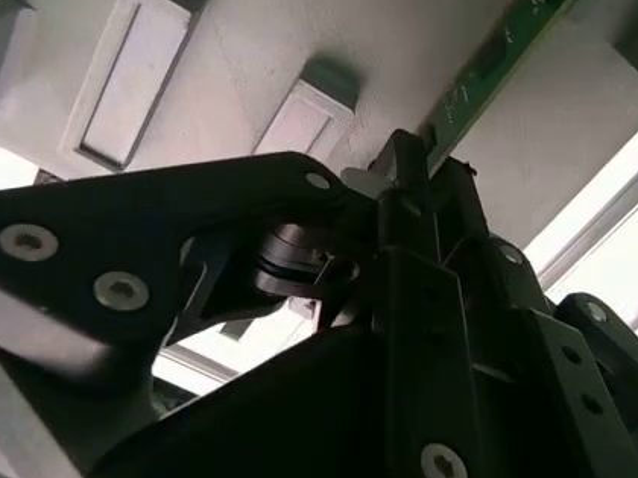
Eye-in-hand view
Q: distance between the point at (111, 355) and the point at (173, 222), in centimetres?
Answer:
2.5 cm
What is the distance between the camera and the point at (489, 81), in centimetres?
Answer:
14.3 cm
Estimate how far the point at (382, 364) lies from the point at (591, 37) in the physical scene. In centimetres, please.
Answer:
11.8 cm
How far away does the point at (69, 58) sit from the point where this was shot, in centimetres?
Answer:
17.2 cm
